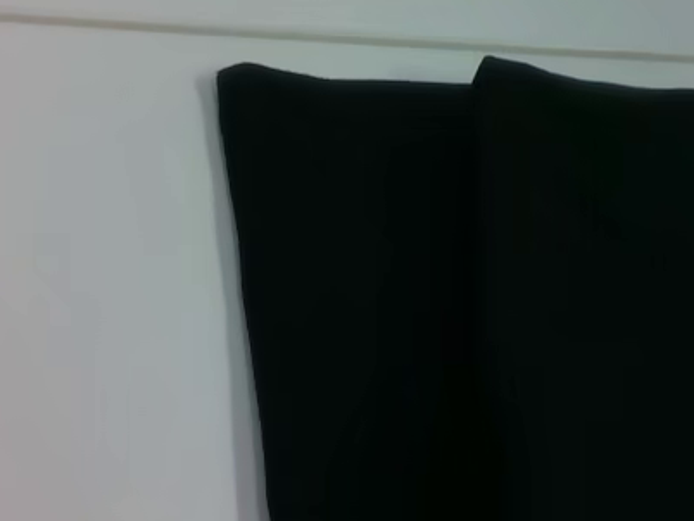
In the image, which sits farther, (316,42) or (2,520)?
(316,42)

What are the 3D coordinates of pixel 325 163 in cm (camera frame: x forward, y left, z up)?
(29.1, 0.6, 2.7)

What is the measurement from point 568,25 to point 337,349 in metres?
0.165

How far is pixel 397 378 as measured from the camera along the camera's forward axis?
25.5 centimetres

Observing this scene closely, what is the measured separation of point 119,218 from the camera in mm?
267

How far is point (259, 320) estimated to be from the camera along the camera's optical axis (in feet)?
0.840

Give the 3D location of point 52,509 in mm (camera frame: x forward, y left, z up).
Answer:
(219, 59, -51)

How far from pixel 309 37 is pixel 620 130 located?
0.102 m

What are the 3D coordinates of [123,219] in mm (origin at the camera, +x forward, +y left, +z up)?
(267, 56, 10)

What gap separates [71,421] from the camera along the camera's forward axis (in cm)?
23.1

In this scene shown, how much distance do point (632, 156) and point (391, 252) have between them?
0.314ft

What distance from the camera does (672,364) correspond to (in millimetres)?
278

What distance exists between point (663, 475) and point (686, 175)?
0.357 feet

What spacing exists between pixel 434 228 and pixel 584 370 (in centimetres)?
5.6

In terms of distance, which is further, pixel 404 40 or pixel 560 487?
pixel 404 40

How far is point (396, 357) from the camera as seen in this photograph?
258 mm

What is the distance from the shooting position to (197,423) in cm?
23.8

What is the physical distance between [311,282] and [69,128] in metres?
0.077

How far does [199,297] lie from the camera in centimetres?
25.8

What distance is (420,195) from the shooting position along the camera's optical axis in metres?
0.293
